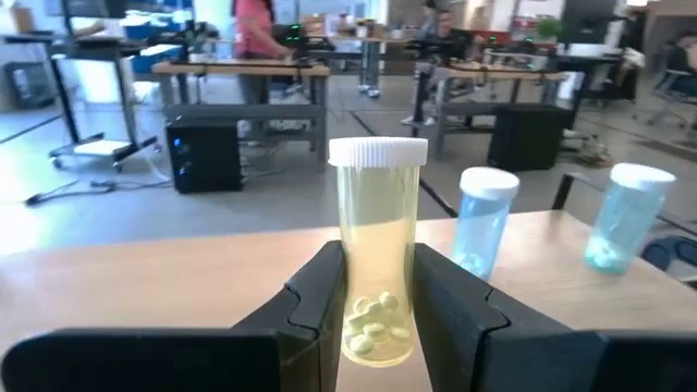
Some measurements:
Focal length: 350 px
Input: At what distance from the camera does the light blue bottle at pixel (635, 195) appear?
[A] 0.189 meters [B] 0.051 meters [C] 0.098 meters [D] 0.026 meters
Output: [A] 0.189 meters
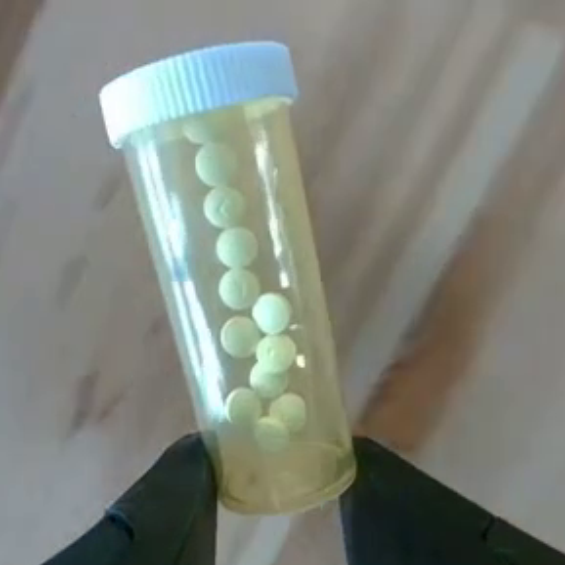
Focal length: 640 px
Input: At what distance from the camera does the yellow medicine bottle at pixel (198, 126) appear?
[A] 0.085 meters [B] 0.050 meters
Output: [A] 0.085 meters
